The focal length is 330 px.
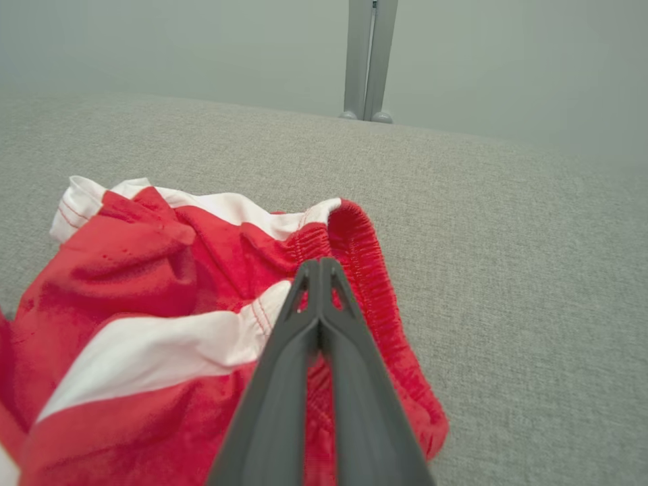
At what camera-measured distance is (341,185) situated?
0.22 metres

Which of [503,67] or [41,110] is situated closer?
[41,110]

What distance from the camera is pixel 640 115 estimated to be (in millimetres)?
479

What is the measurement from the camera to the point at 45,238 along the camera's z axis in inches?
7.07

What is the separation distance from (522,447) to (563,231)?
0.445 feet

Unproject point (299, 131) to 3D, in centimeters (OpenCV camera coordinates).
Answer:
(-2.1, -9.3, 27.8)

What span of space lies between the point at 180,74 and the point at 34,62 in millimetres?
342

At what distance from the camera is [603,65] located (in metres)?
0.45

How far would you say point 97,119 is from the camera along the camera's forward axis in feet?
0.93

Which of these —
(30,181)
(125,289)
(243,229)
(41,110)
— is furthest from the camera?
(41,110)

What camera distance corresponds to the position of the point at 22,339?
11.9cm

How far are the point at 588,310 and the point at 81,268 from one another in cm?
22.4

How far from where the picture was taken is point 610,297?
0.17 metres

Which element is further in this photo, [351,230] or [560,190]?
[560,190]

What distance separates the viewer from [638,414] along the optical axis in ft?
0.43

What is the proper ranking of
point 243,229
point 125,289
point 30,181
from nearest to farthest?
point 125,289 < point 243,229 < point 30,181

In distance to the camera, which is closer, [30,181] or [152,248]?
[152,248]

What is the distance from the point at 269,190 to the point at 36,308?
0.14 m

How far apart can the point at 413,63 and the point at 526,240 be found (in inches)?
16.41

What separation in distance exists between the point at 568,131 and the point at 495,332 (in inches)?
20.54

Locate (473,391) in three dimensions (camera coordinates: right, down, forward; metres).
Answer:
(0.059, 0.059, 0.135)

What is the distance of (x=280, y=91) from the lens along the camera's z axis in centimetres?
57.5

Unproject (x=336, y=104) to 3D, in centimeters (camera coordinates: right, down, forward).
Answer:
(2.1, -23.9, 57.3)
